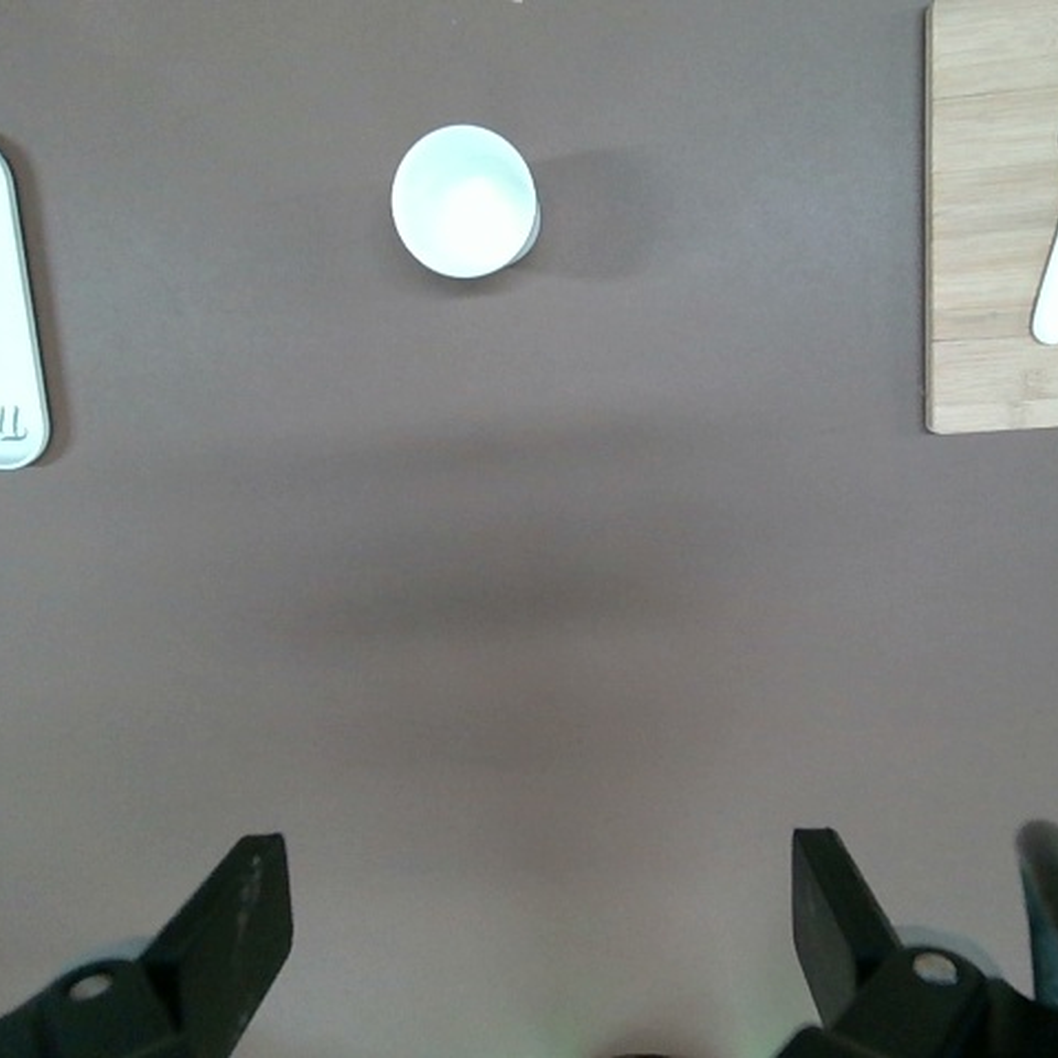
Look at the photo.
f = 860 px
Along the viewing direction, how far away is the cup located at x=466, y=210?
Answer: 48.4 cm
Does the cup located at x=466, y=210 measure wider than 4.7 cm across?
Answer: yes
